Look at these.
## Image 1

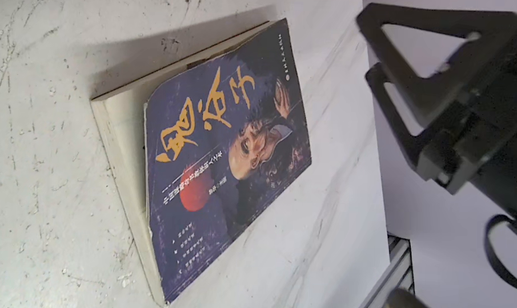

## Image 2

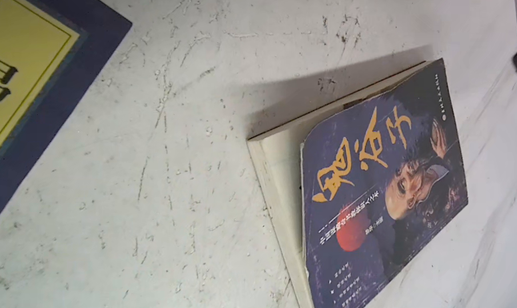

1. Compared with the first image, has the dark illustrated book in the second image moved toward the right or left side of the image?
right
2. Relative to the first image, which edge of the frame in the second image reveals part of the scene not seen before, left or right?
left
